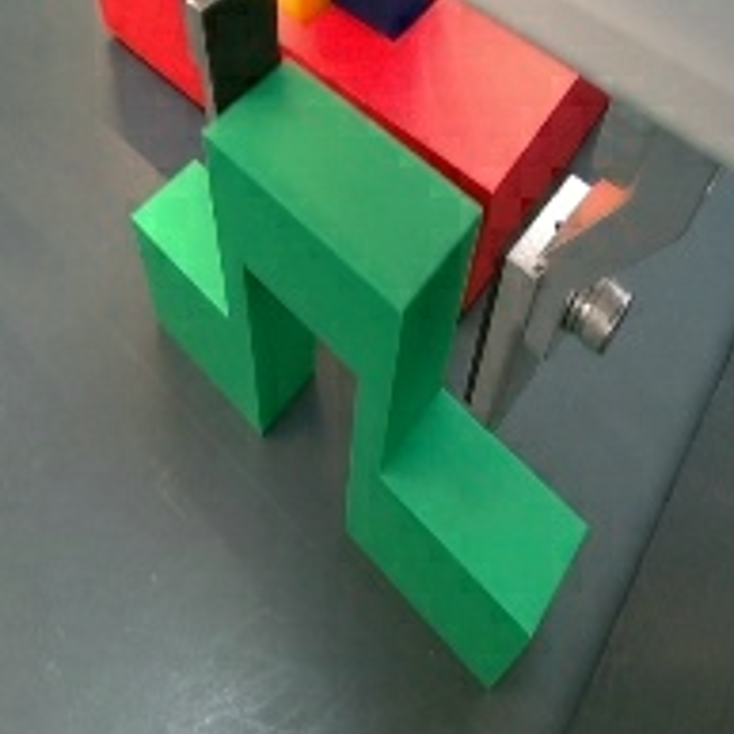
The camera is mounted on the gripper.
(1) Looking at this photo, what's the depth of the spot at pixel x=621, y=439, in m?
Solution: 0.229 m
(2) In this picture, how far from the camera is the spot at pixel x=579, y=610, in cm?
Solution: 20.0 cm
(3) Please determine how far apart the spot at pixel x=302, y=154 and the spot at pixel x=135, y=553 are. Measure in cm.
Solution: 12.0 cm
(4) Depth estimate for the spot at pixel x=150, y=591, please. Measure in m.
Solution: 0.189 m
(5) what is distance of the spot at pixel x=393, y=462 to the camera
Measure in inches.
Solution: 6.6 in
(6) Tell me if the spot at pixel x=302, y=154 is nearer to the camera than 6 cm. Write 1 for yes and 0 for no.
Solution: 0
